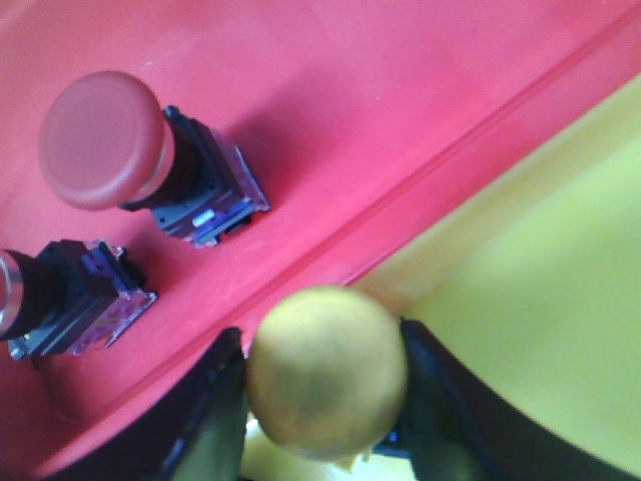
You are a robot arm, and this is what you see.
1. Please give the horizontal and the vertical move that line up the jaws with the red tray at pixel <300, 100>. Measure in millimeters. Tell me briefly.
Just 11 mm to the left and 49 mm up.
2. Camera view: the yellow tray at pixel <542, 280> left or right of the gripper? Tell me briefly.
Going by the photo, right.
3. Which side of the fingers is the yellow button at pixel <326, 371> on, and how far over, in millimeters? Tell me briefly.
I'd say 1 mm to the left.
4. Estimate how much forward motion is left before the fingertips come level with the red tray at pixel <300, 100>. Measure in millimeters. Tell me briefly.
Around 108 mm to go.
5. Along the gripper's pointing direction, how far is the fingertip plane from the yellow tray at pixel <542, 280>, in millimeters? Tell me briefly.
The yellow tray at pixel <542, 280>: 53 mm.
